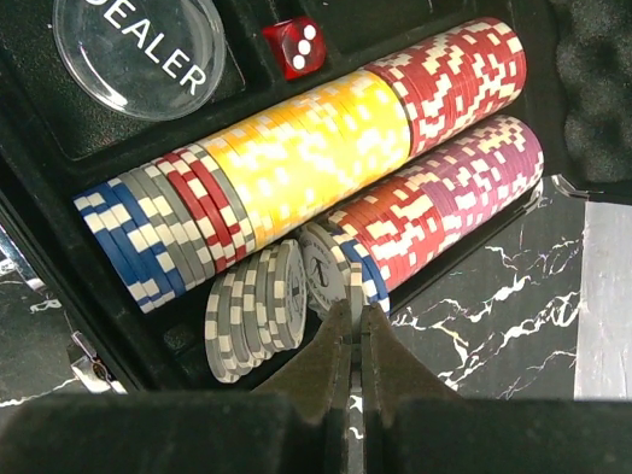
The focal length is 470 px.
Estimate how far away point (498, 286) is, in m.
0.296
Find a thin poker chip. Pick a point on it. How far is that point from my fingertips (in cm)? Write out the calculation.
Where the fingertips would meet: at (357, 312), depth ≈ 14.9 cm
Thin poker chip: at (124, 269), depth ≈ 12.4 cm
Forward = object depth - fingertip depth = 12.4 - 14.9 = -2.5 cm
Right of the fingertips ≈ -6.1 cm
Down from the fingertips ≈ -1.4 cm
Distance = √(forward² + right² + down²) = √((-2.5)² + (-6.1)² + (-1.4)²) = 6.7 cm
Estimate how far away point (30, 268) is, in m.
0.121
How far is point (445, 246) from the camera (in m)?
0.196
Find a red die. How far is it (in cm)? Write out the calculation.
Position in the image: (296, 40)
Edges: (275, 56), (321, 33)
Size in the image = √((321 - 275)² + (56 - 33)²) = 51 px
True size ≈ 1.8 cm
Distance = focal length × true size / size in the image = 470 × 1.8 / 51 = 16.6 cm
